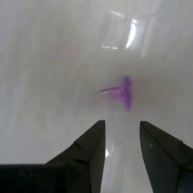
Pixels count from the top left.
Input: Teleop check: in the wrist view, should I jog up or down to line up with the purple trinket at (122, 92), and how far? Report lengths in centimetres. Number only. Count down as positive.
Output: -1.7
Input: How far ahead of the fingertips is the purple trinket at (122, 92), measured along the gripper's pointing direction? Report lengths in centimetres. Number only.
Output: 1.9
